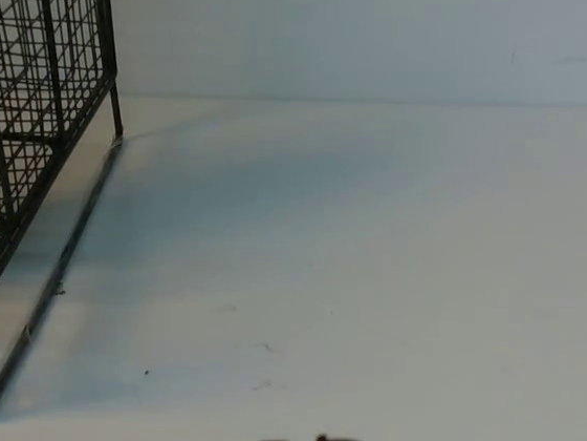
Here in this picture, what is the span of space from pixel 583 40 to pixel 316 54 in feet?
0.494

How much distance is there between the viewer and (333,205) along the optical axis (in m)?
0.469

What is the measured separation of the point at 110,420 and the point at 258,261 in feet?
0.376

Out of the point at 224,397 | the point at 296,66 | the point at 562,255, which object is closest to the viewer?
the point at 224,397

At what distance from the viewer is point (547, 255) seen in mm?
436

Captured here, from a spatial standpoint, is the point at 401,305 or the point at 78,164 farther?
the point at 78,164

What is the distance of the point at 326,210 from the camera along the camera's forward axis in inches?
18.32

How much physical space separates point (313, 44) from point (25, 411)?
29.9 cm

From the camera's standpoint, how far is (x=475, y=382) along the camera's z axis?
1.182 ft

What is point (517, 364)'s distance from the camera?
371 mm

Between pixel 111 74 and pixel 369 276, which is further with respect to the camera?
pixel 111 74

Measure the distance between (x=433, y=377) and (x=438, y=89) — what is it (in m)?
0.252

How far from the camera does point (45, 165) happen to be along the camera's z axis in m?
0.424

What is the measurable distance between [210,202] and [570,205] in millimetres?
177

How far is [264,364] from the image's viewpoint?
365mm

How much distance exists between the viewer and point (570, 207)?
0.472 m

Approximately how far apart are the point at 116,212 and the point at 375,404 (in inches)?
6.94

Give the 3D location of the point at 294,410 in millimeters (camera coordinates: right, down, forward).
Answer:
(0, 69, 345)

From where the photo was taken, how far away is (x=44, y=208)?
0.461 metres

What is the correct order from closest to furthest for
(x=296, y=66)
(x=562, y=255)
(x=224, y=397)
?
1. (x=224, y=397)
2. (x=562, y=255)
3. (x=296, y=66)

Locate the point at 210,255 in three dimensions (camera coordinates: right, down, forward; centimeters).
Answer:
(-3.8, 1.6, 42.9)

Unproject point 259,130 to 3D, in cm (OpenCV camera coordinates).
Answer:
(-1.9, -5.1, 53.8)

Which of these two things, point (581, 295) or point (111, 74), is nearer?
point (581, 295)
